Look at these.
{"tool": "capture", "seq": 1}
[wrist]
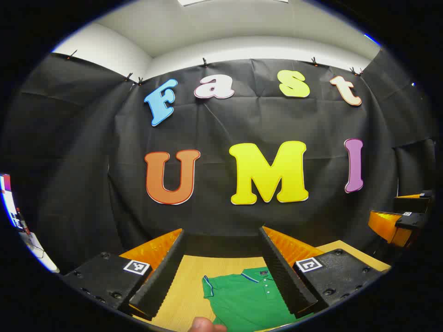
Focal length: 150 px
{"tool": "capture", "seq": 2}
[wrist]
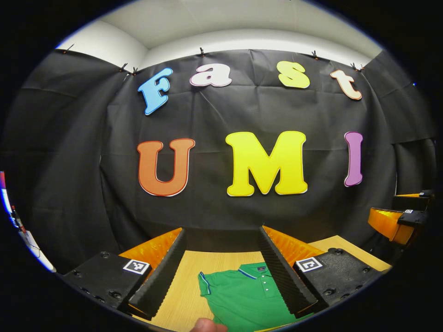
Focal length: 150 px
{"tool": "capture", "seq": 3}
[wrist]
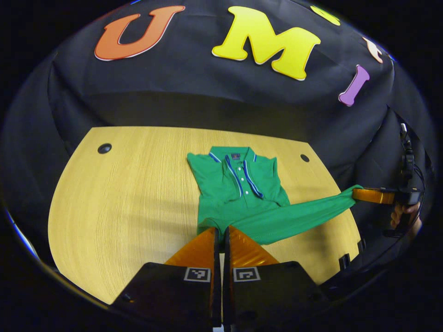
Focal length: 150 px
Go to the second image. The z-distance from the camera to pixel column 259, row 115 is 62 cm.
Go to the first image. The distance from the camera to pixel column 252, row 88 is 72 cm.
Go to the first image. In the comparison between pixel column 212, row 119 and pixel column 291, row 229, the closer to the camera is pixel column 291, row 229.
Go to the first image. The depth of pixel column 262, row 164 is 62 cm.
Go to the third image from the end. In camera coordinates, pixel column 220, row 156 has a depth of 65 cm.
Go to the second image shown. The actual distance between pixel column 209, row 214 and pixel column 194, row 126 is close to 45 cm.
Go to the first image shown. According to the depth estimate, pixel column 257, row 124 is 66 cm from the camera.
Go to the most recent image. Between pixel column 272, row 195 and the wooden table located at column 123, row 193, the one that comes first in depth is the wooden table located at column 123, row 193.
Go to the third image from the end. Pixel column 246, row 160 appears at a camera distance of 63 cm.
